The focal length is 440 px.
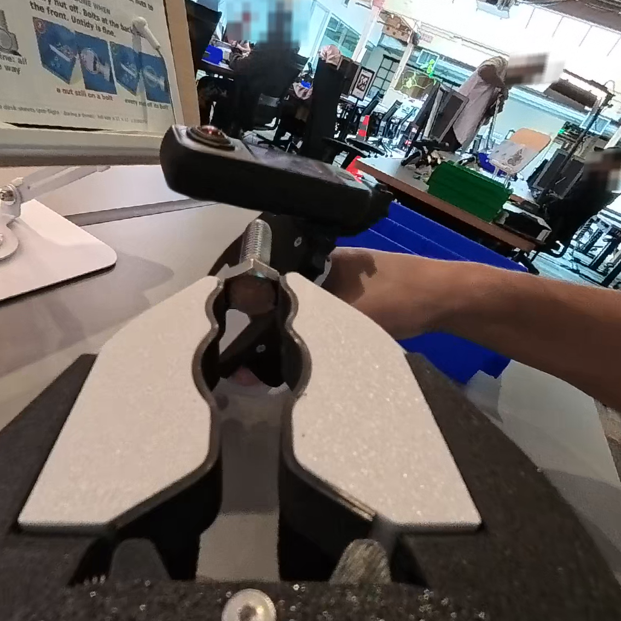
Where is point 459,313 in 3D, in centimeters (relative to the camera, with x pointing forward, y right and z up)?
(32.3, 10.0, -0.2)

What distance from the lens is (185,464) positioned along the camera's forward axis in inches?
2.71

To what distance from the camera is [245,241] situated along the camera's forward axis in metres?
0.143

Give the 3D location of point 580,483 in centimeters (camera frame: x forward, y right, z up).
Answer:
(43.2, 23.7, -15.6)

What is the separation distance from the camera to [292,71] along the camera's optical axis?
144.60 inches

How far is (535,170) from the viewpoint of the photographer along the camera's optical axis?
369.4 cm

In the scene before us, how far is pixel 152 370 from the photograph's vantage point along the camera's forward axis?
0.086m

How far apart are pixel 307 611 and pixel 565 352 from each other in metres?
0.344

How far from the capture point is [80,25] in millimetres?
278

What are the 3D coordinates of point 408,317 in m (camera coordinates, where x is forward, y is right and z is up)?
(0.307, 0.062, -0.004)

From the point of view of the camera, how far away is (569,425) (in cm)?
52.8

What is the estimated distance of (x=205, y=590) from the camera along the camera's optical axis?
0.164 ft

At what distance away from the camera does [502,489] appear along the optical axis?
71 mm
